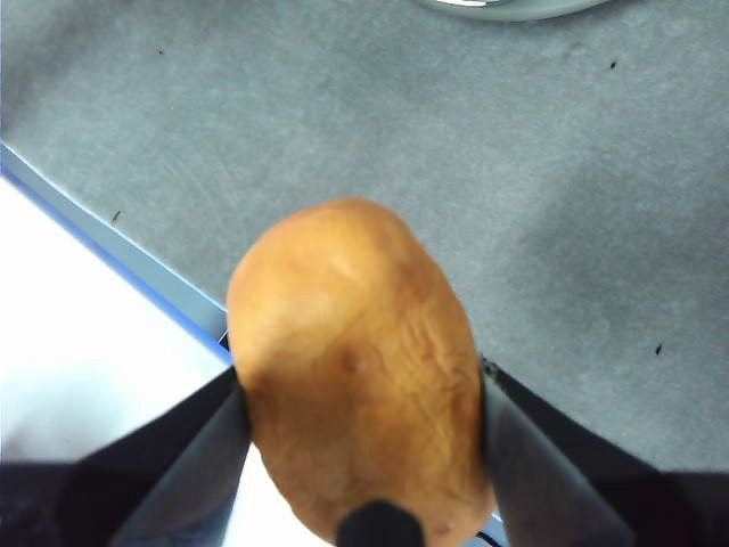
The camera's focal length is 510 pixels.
At which pixel can you see the lumpy orange-brown potato, and how far away, in cm?
(x=359, y=369), 10.1 centimetres
At what distance from the camera does the surface at (x=471, y=473) appear?
Roughly 10.9 centimetres.
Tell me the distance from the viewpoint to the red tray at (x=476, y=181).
This photo doesn't show any red tray.
